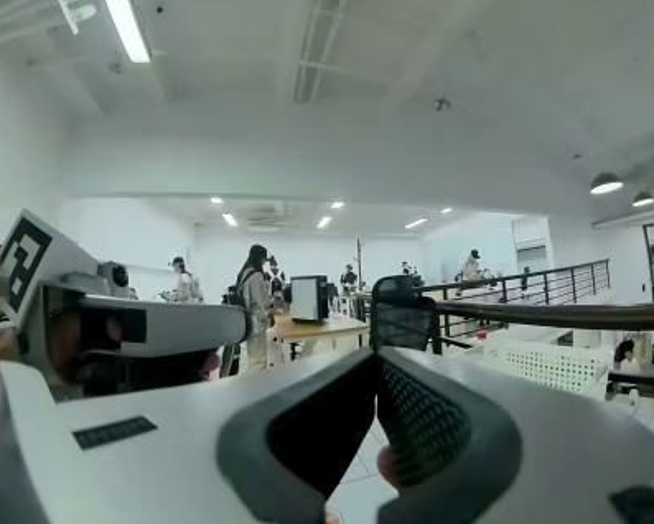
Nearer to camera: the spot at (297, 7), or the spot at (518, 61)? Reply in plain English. For the spot at (297, 7) versus the spot at (518, 61), closer to the camera is the spot at (297, 7).
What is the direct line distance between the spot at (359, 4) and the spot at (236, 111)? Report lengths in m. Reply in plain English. Taking depth into account, the spot at (359, 4) and the spot at (236, 111) are 1.85 m apart.
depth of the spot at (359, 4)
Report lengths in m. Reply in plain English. Seen from the camera, the spot at (359, 4) lies at a depth of 1.49 m.
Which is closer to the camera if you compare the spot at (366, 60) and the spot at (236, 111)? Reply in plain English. Looking at the spot at (366, 60) and the spot at (236, 111), what sits nearer the lens is the spot at (366, 60).
